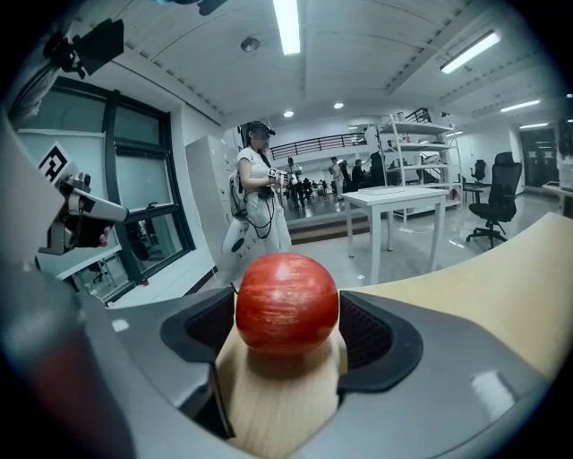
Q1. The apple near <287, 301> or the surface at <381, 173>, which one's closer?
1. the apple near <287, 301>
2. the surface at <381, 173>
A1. 1. the apple near <287, 301>

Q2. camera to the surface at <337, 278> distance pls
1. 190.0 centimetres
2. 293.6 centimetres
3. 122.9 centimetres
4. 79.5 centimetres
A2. 3. 122.9 centimetres

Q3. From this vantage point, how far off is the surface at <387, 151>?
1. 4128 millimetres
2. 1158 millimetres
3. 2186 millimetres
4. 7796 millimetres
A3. 3. 2186 millimetres

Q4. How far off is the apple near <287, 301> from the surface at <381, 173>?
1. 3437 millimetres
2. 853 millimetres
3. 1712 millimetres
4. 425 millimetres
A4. 1. 3437 millimetres

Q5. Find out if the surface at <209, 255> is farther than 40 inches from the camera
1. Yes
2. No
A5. 1. Yes

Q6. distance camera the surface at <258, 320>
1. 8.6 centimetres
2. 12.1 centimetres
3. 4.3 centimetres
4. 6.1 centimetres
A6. 4. 6.1 centimetres

